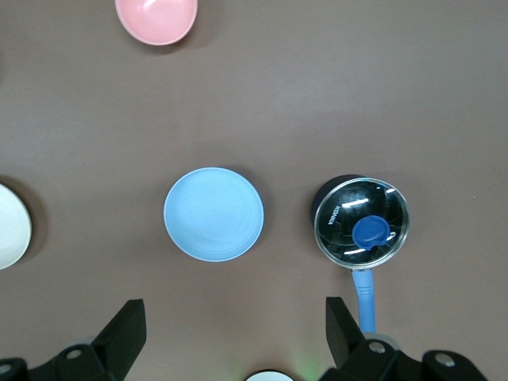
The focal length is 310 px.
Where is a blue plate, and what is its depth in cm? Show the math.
Position in the image: (214, 214)
Endpoints: (163, 214), (263, 214)
Size in the image = 263 - 163 = 100 px
Real size ≈ 20.1 cm
Depth = focal length · real size / size in the image = 310 · 20.1 / 100 = 62.3 cm
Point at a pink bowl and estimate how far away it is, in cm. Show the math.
Position in the image: (154, 21)
Endpoints: (121, 22), (193, 22)
Size in the image = 193 - 121 = 72 px
Real size ≈ 12.8 cm
Depth = focal length · real size / size in the image = 310 · 12.8 / 72 = 55.1 cm
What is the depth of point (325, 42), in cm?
57.3
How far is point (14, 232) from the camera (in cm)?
62.4
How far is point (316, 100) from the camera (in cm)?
59.5
